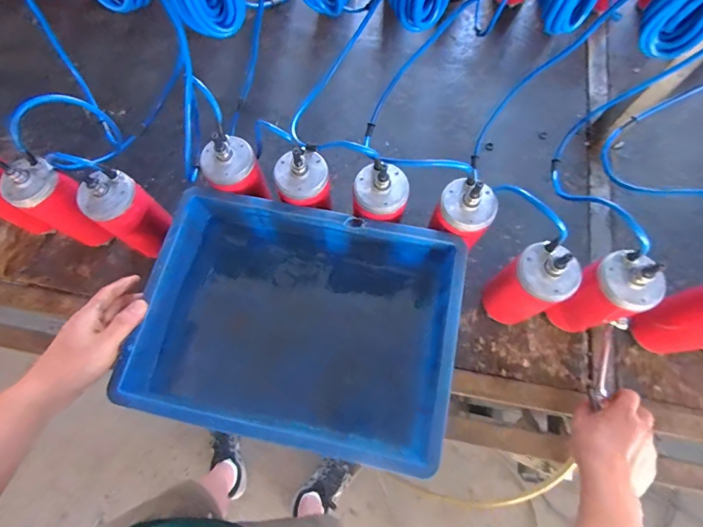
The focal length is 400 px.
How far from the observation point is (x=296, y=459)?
1259mm

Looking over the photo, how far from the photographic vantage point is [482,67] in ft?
2.589

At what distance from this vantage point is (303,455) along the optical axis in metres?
1.254

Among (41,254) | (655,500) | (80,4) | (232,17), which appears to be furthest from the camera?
(655,500)

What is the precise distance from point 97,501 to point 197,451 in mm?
314

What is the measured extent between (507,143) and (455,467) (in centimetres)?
101.4

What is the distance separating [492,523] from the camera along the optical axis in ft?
3.974

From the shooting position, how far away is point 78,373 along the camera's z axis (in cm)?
42.6

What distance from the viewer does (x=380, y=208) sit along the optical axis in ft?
1.732

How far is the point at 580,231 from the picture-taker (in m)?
0.677

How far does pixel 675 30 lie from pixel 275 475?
1.350m

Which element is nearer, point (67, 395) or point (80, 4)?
point (67, 395)

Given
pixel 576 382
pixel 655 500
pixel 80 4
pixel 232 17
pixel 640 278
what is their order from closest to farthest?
pixel 232 17, pixel 640 278, pixel 576 382, pixel 80 4, pixel 655 500

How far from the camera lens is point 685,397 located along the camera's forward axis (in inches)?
23.49

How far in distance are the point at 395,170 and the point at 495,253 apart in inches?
10.25

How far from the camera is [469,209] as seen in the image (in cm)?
51.5

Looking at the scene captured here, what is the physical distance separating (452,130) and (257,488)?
3.810 ft

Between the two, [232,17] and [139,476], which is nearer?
[232,17]

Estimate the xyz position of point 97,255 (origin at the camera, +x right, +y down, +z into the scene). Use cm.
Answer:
(-43.5, -1.5, 67.3)

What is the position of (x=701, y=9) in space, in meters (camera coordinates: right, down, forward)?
(0.310, -0.226, 0.346)

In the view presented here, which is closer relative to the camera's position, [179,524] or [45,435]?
[179,524]

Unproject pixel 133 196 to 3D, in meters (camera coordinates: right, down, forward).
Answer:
(-0.296, -0.092, 0.533)

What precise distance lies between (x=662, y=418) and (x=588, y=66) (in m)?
0.649
